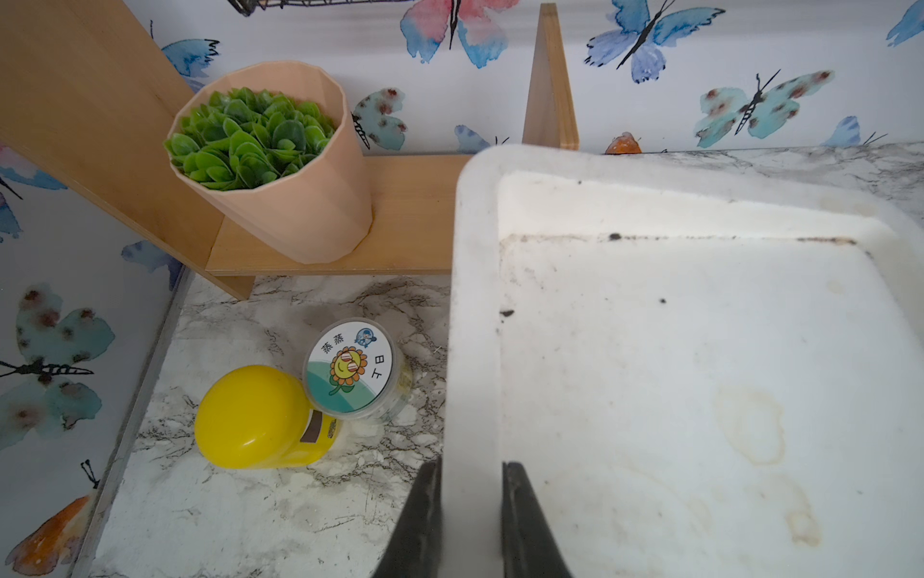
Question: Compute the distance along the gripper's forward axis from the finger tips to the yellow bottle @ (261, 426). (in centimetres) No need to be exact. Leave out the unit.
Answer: 11

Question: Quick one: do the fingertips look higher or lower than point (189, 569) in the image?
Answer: higher

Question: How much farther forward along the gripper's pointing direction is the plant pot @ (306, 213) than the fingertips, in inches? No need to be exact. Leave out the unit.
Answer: 7

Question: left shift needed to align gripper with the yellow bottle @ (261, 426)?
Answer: yes

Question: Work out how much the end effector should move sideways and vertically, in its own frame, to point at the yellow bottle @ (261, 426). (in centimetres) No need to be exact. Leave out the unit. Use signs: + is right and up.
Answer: [-15, -10]

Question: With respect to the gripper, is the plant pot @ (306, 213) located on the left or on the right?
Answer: left

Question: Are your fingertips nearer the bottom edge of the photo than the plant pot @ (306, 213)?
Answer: yes

